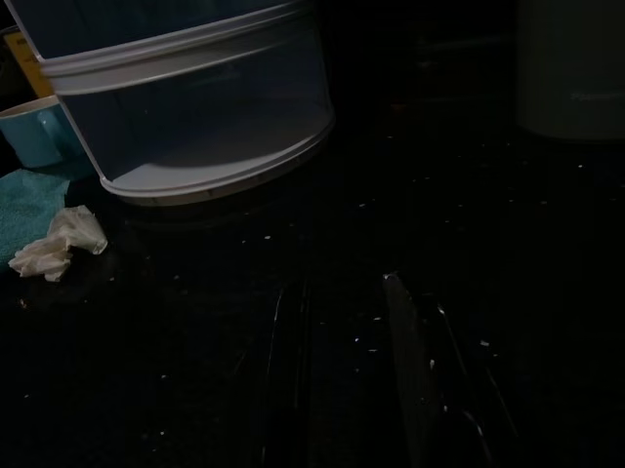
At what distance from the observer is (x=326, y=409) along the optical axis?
0.145m

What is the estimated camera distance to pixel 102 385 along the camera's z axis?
0.186m

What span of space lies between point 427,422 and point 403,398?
12mm

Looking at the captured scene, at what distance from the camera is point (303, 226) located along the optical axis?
27.5 centimetres

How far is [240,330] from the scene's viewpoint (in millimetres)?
199

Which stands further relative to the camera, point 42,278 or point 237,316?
point 42,278

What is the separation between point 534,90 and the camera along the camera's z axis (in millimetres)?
309

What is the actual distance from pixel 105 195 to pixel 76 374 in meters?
0.240

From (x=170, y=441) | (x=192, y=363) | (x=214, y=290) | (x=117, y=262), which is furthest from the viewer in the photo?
(x=117, y=262)

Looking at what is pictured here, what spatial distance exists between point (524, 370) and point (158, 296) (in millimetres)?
195

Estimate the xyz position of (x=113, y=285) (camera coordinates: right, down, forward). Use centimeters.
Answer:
(-13.3, 3.5, 25.8)

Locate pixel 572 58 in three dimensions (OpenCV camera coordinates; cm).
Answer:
(17.4, -11.7, 26.9)

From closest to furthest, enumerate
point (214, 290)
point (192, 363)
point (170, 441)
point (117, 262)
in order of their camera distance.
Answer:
point (170, 441), point (192, 363), point (214, 290), point (117, 262)

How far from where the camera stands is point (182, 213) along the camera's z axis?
0.332 m

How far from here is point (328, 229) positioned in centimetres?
26.5

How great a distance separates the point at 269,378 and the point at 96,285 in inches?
9.41

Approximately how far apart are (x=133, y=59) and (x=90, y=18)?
255mm

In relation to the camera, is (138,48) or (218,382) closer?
(218,382)

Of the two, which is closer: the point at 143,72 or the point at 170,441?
the point at 170,441

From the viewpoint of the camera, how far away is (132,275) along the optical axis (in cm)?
26.4

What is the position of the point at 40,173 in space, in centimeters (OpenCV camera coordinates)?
(-30.8, -6.5, 43.9)

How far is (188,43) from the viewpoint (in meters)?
0.258

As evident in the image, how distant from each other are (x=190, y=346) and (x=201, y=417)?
0.141 ft
